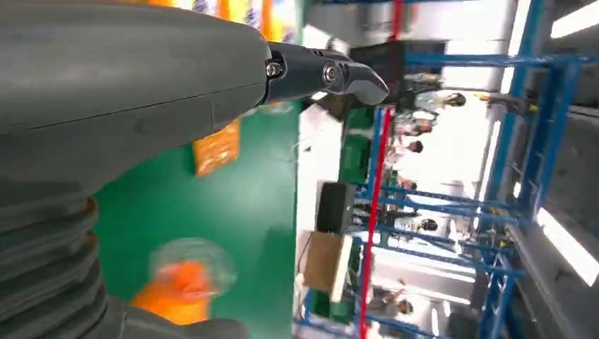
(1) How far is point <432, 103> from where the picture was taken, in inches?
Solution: 121.6 inches
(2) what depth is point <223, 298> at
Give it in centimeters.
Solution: 57.5 centimeters
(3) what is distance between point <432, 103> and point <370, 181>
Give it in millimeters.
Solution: 1440 millimeters
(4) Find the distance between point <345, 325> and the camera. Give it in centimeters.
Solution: 259.5 centimeters
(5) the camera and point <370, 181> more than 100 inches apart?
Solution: no
